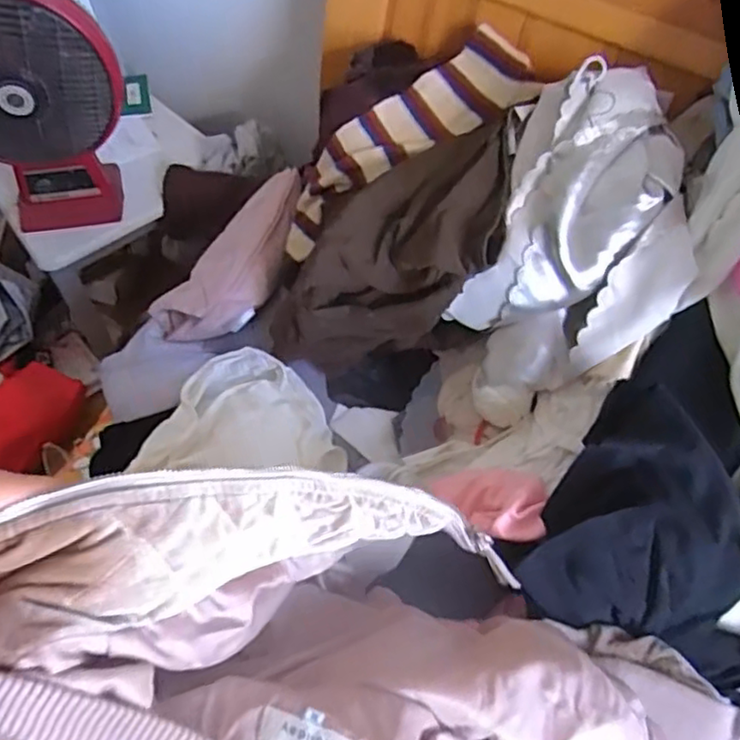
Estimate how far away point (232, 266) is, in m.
0.953
